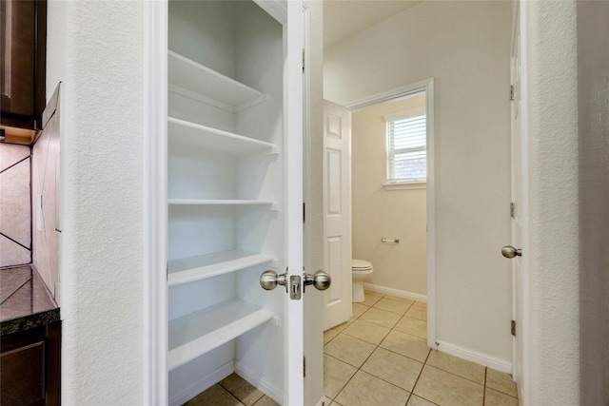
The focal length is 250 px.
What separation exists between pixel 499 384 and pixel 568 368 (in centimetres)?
113

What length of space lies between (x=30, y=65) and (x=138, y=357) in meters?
1.05

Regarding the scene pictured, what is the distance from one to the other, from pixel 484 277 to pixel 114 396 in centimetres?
208

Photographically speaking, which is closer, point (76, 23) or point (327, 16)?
point (76, 23)

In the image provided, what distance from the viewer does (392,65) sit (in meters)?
2.20

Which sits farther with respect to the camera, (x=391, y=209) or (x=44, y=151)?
(x=391, y=209)

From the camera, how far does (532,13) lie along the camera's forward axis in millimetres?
794

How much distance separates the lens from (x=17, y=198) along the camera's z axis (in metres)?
1.12

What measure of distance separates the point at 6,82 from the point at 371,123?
3125 mm

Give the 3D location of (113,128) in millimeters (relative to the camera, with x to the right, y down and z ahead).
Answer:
(-552, -215, 737)

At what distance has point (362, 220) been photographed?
11.0 ft

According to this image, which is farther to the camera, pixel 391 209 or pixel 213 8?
pixel 391 209

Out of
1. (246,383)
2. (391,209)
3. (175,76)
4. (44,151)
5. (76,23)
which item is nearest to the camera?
(76,23)

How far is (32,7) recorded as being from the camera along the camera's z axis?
882 mm

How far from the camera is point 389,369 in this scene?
1.71 meters

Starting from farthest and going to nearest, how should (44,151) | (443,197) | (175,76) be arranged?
(443,197)
(175,76)
(44,151)

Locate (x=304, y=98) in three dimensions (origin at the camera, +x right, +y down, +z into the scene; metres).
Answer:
(0.00, -0.52, 1.26)

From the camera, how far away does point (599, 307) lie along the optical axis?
65cm

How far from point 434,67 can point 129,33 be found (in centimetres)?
203

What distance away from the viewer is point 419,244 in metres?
2.92

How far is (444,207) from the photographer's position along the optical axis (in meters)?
1.93

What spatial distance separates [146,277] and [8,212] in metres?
0.87

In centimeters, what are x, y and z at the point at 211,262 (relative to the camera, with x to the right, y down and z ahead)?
(-51, 33, 139)
